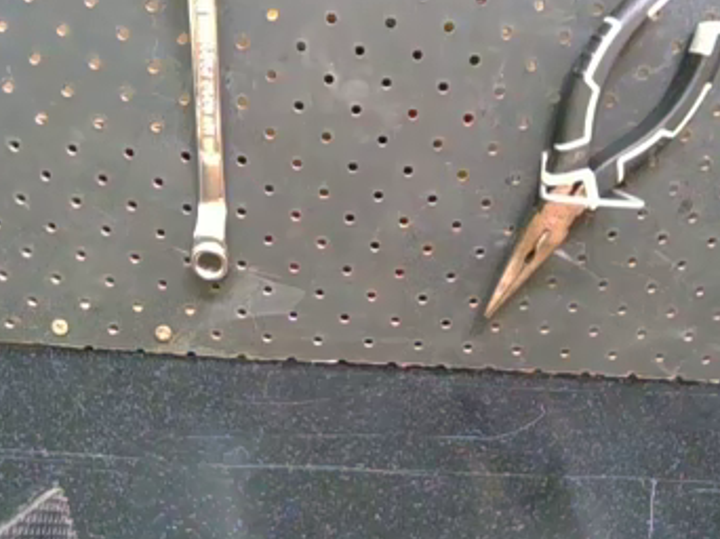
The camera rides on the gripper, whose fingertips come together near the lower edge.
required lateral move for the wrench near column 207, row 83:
Left
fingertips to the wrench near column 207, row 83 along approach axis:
23 cm
